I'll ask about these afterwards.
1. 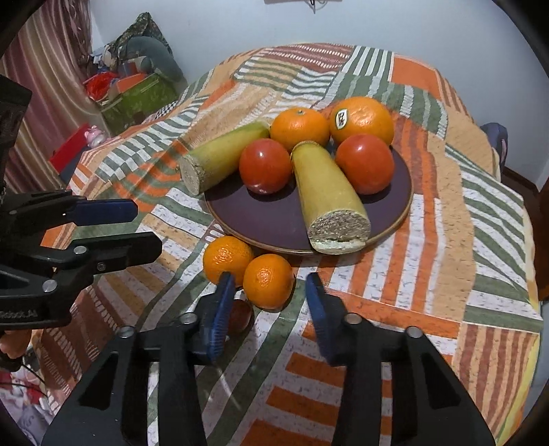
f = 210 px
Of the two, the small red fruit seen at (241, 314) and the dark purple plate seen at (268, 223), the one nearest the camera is the small red fruit.
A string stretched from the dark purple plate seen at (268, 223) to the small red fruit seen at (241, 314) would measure 7 cm.
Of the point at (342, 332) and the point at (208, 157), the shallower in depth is the point at (342, 332).
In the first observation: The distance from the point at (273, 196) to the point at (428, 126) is 28 cm.
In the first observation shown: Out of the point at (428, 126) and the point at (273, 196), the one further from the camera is the point at (428, 126).
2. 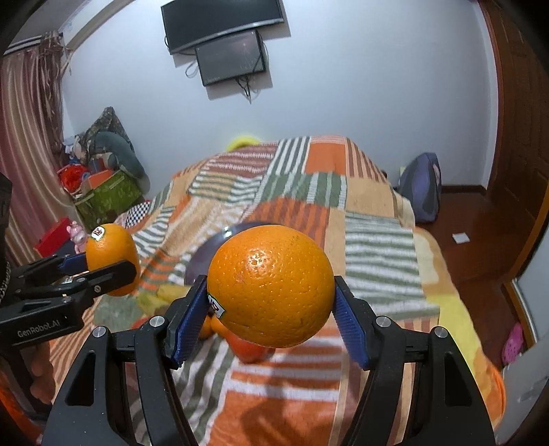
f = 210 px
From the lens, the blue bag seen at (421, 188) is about 105 cm away.
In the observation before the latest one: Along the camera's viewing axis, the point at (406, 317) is 11 cm out.
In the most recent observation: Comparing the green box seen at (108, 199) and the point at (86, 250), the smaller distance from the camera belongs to the point at (86, 250).
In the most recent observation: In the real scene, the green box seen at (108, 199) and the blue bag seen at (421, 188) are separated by 210 cm, point to point.
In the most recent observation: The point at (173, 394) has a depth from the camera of 4 cm.
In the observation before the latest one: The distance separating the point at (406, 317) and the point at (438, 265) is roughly 4 cm.
